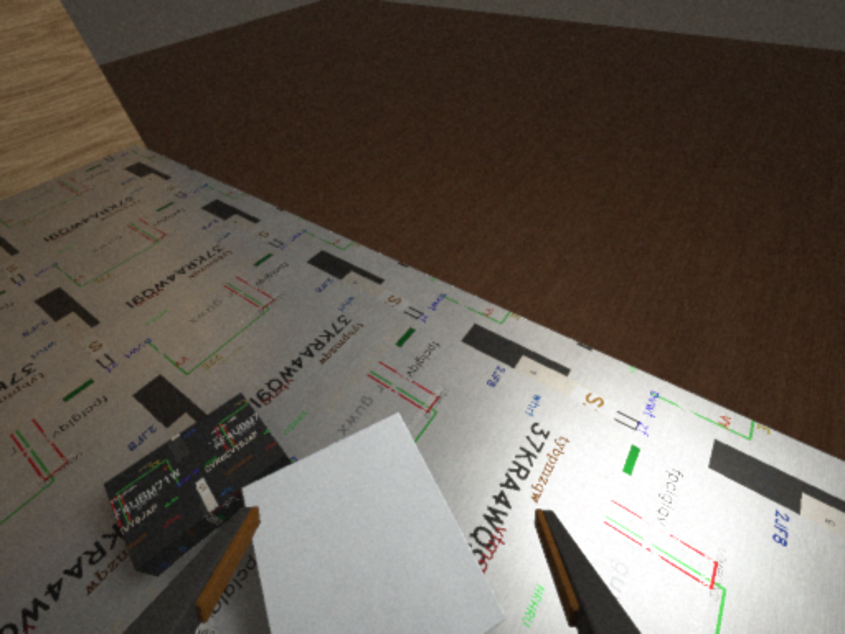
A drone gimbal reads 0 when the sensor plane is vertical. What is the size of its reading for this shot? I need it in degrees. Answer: 49
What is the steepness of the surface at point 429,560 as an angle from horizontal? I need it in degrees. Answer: 0
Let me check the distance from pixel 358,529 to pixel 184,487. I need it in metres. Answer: 0.130
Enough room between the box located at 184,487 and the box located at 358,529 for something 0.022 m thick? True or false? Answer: False.
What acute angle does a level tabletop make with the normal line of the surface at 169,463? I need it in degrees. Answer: 90
